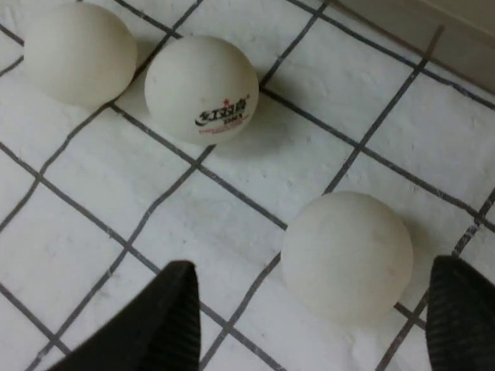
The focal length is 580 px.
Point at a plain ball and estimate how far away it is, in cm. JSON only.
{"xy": [346, 245], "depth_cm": 16.4}
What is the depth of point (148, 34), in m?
0.248
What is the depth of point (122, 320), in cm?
9.1
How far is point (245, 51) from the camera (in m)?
0.238
